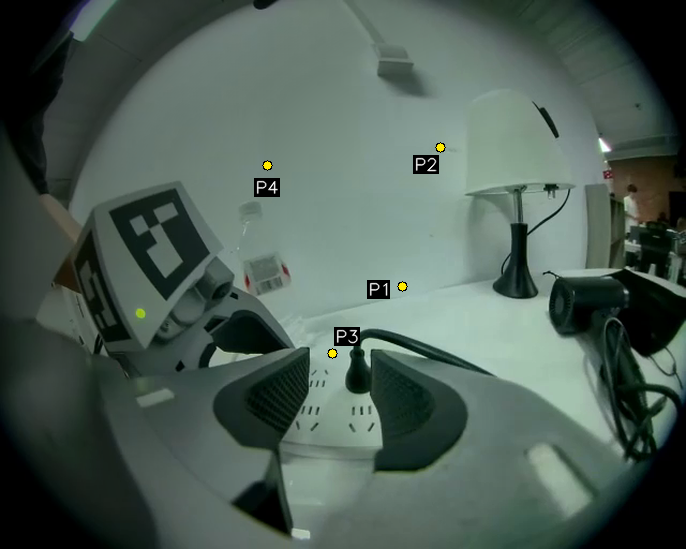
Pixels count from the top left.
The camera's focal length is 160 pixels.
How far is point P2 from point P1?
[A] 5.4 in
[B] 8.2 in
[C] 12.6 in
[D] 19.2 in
C
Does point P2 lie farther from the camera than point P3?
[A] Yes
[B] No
A
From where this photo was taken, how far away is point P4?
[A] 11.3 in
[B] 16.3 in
A
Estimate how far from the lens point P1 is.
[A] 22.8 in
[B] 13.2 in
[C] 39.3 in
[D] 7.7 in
B
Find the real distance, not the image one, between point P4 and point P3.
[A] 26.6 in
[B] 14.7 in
B
